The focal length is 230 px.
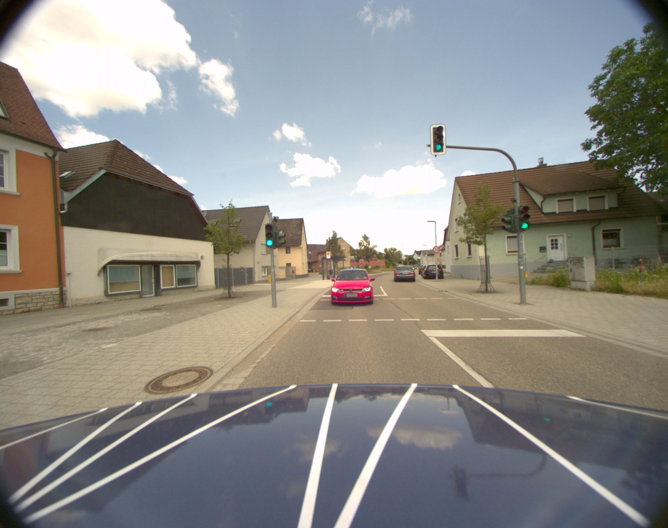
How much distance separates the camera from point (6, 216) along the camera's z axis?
9789 millimetres

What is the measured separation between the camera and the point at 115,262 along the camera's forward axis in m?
13.3

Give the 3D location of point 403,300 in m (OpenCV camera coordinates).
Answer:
(3.05, 1.50, 10.48)

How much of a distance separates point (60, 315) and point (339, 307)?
11.7m

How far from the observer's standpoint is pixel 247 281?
24.1 metres

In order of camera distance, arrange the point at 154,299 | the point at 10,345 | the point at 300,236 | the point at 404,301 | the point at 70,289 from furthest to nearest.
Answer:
1. the point at 300,236
2. the point at 154,299
3. the point at 70,289
4. the point at 404,301
5. the point at 10,345

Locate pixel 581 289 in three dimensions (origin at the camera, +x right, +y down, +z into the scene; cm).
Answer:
(1098, 103, 1046)

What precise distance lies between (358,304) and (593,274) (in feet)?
33.8

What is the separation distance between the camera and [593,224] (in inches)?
682

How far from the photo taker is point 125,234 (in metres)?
13.8

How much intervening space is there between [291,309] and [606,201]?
23898 mm

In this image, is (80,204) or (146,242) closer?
(80,204)

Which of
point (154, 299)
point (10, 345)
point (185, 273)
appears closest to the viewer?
point (10, 345)

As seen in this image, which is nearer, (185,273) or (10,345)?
(10,345)

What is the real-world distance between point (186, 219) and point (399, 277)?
56.3ft

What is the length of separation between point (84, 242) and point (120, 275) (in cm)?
226

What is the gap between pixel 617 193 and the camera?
1790 centimetres

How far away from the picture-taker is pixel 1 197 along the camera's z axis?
9697 mm

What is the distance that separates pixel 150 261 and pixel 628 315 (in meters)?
20.8

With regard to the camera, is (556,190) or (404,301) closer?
(404,301)

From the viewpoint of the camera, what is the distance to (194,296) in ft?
49.5

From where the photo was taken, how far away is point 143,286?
48.7 feet

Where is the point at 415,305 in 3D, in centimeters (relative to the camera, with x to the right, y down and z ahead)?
(315, 152, 919)
